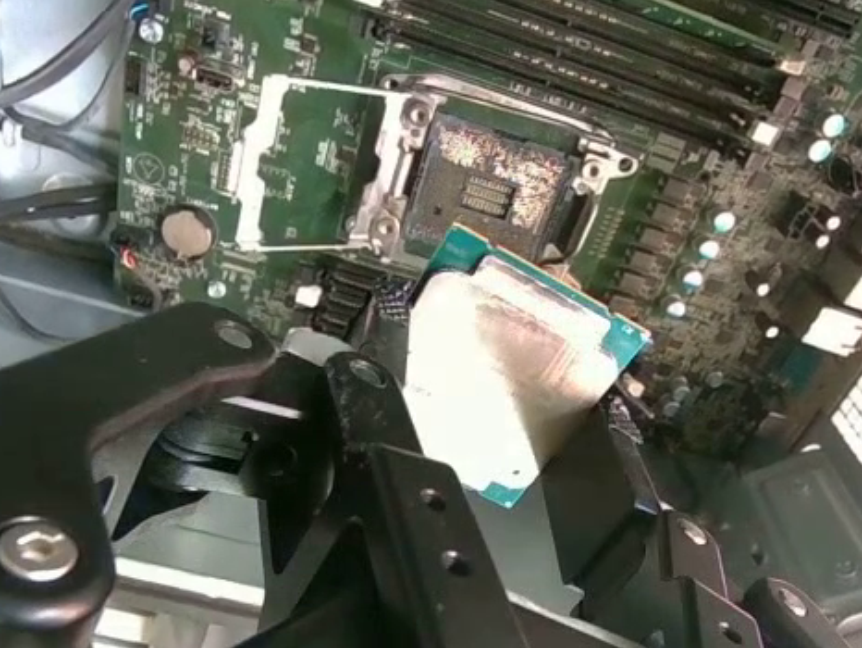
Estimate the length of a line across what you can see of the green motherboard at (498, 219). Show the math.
True size ~ 30.1 cm
Edge pixels: (119, 219), (859, 219)
Size in the image = 859 - 119 = 740 px
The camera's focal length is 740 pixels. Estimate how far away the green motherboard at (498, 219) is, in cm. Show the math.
Depth = focal length * true size / size in the image = 740 * 30.1 / 740 = 30.1 cm
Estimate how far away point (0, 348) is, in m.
0.28
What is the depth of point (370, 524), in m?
0.09
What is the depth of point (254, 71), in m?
0.27
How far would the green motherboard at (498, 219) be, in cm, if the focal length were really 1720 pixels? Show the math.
Depth = focal length * true size / size in the image = 1720 * 30.1 / 740 = 70.0 cm
